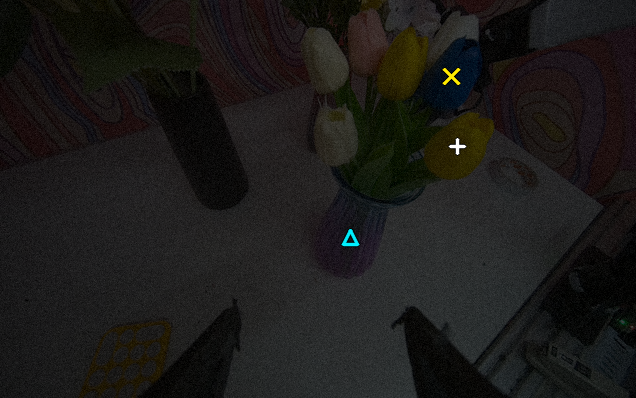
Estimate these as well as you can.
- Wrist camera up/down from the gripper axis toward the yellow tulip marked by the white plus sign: up
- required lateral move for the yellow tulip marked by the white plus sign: right
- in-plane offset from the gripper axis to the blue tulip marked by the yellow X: right by 3.4 in; up by 3.4 in
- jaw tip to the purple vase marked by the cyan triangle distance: 7.7 in
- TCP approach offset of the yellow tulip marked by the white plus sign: 3.0 in
